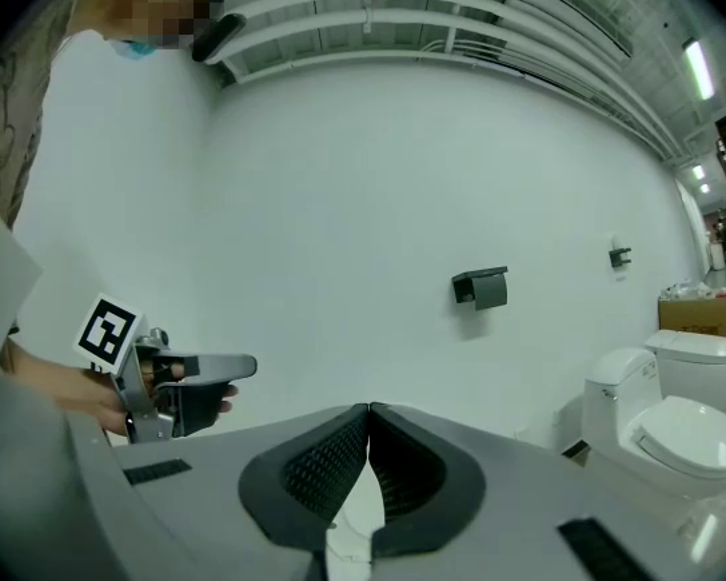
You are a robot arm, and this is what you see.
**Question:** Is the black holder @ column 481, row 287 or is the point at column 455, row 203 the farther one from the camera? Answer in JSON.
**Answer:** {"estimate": "point at column 455, row 203"}

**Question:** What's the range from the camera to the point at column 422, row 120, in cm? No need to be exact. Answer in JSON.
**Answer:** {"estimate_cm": 79}

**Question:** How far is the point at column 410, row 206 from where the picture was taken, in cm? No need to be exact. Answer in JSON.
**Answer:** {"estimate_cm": 74}

